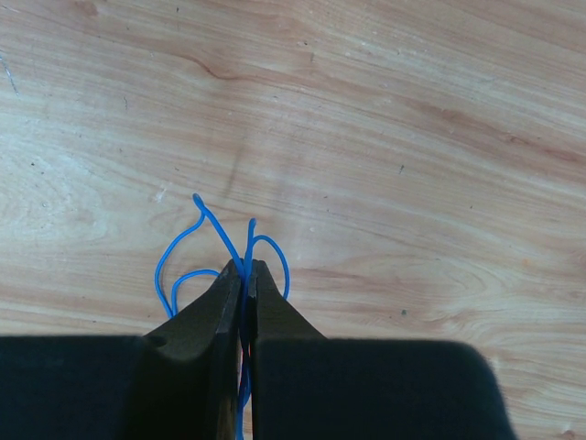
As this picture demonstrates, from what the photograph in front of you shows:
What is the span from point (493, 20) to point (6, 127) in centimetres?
22.5

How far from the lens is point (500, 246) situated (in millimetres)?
224

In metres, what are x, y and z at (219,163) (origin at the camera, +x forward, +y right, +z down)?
(0.183, -0.035, -0.026)

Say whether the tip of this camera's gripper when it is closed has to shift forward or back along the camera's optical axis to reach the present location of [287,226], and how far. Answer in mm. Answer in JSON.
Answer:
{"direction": "forward", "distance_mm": 50}

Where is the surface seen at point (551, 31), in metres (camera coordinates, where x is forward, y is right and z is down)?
(0.193, 0.122, -0.089)

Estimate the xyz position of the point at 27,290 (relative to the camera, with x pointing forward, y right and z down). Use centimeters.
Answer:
(18.4, -13.1, 3.5)

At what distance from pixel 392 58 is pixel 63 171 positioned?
0.16 meters

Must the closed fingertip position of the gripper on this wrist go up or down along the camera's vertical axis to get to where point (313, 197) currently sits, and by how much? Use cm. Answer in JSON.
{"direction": "up", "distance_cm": 3.0}

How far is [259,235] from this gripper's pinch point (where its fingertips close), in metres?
0.05

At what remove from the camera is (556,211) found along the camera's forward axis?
8.79 inches

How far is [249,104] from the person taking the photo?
7.00 inches

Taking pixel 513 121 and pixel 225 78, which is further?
pixel 513 121

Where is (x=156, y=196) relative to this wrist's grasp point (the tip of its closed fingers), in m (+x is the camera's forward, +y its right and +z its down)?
(0.034, -0.048, -0.030)

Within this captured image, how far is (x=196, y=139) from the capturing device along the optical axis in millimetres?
178

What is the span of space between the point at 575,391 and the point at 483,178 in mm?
166

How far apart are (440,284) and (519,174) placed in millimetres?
70

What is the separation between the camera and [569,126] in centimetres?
21.0

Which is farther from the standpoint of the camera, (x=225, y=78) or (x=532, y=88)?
(x=532, y=88)

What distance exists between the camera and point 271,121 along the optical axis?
0.18m

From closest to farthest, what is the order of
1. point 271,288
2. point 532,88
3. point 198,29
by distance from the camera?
point 271,288 → point 198,29 → point 532,88

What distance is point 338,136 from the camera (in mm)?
190

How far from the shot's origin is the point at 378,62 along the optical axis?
0.600 feet

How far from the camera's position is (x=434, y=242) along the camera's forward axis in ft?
0.71

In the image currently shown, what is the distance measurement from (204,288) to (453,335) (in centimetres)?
14.7

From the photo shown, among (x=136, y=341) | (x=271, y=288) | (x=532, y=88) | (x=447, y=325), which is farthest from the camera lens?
(x=447, y=325)

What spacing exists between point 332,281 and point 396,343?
18.0 cm

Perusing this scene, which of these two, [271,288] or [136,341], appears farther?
[271,288]
